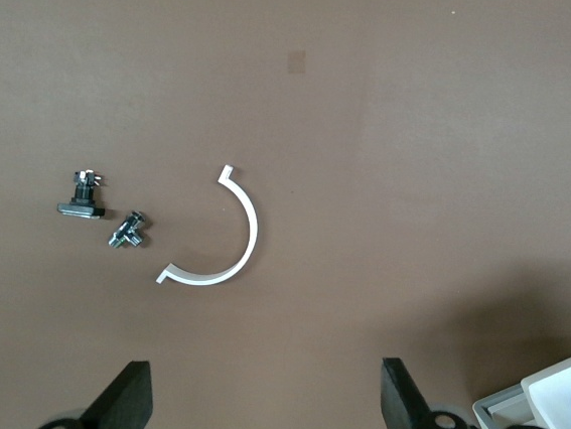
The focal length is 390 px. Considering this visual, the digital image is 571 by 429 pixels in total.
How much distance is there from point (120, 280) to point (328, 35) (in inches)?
17.95

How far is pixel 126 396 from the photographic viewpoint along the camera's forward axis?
0.13m

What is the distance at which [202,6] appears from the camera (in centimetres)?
52.0

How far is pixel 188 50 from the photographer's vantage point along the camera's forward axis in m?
0.53

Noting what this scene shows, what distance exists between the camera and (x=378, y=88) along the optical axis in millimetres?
528

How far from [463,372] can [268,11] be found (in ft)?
1.94

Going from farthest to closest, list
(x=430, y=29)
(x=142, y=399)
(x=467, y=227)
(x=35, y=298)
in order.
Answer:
(x=35, y=298)
(x=467, y=227)
(x=430, y=29)
(x=142, y=399)

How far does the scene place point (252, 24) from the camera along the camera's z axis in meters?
0.52

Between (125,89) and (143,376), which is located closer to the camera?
(143,376)

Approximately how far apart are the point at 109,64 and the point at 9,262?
326 millimetres

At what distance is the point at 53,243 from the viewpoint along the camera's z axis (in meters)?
0.57

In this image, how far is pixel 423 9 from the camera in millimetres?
511

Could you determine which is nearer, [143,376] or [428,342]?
[143,376]

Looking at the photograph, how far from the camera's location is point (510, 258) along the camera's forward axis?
0.56 metres

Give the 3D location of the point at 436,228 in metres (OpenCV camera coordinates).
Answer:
(0.216, 0.020, 0.552)

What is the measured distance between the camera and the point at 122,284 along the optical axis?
58.1cm

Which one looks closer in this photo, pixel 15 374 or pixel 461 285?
pixel 461 285

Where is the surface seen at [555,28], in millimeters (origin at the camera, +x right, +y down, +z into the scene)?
(357, -245, 508)

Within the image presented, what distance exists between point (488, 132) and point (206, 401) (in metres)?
0.58

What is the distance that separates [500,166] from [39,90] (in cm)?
64.7

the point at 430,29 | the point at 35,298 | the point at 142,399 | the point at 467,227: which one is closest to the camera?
the point at 142,399

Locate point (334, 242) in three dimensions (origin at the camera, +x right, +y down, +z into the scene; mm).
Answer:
(71, 40, 561)

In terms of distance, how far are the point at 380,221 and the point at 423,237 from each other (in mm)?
67
